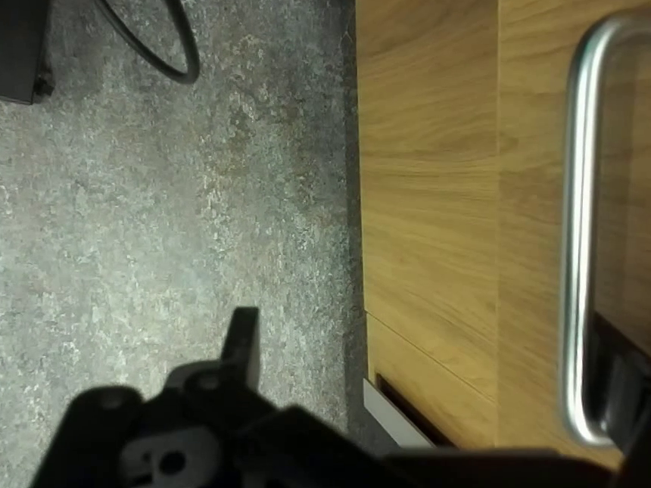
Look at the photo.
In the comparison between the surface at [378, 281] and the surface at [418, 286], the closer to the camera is the surface at [418, 286].
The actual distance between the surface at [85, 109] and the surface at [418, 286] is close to 53 cm.
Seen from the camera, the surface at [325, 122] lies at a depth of 89 cm.
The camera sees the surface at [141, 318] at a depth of 85 cm.
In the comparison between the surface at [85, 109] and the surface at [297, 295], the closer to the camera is the surface at [85, 109].
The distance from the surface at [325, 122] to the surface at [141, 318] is 43 cm.
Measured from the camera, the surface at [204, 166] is 85 cm away.
